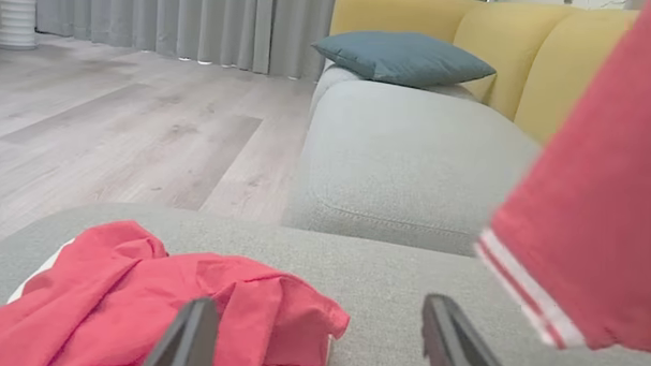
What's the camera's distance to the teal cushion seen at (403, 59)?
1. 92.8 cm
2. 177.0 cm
2
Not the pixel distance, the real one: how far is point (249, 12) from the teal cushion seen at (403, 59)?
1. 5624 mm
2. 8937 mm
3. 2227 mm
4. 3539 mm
3
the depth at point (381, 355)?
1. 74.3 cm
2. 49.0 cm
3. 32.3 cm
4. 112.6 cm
3
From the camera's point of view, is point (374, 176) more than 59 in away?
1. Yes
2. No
2
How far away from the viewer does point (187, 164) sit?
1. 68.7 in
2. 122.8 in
1
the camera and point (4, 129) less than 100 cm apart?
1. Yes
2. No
2
